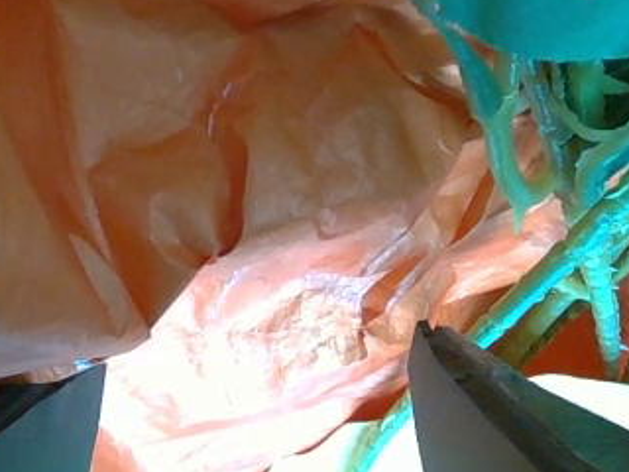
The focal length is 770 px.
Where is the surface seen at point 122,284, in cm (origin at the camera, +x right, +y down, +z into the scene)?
(-2.3, 0.6, 9.3)

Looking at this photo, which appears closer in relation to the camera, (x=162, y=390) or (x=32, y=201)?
(x=32, y=201)

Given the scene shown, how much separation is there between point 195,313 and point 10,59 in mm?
74

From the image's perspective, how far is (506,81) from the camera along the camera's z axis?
0.258 feet

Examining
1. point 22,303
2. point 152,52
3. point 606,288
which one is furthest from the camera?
point 606,288

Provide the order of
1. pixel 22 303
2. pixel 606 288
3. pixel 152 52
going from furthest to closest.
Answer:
pixel 606 288, pixel 152 52, pixel 22 303

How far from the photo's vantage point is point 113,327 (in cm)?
8.7

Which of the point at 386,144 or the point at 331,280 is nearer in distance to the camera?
the point at 386,144

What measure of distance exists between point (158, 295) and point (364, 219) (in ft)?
0.11

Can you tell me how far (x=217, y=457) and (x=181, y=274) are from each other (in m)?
0.12

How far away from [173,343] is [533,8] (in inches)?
4.13

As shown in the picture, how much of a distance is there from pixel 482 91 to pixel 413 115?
31mm

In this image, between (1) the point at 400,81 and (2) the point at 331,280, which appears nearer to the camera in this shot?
(1) the point at 400,81

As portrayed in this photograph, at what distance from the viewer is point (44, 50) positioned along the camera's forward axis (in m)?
0.09

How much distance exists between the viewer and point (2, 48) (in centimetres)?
7.8

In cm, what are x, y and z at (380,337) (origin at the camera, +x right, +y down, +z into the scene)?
(1.4, 2.2, 16.6)

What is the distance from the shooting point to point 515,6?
0.07m

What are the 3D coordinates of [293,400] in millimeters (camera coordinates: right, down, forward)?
(-5, 40, 186)

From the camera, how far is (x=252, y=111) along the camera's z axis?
0.10 metres

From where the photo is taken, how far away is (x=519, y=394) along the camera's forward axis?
105mm

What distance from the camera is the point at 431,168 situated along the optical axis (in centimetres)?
11.1

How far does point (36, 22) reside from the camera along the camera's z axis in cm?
8.4
